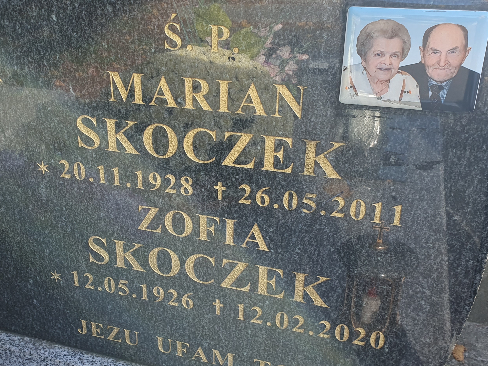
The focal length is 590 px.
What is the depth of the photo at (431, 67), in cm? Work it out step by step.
Endpoints: (341, 72), (480, 72)
Real span ~ 15.8 cm
Apparent span = 480 - 341 = 139 px
Distance = focal length * real span / apparent span = 590 * 15.8 / 139 = 67.1 cm
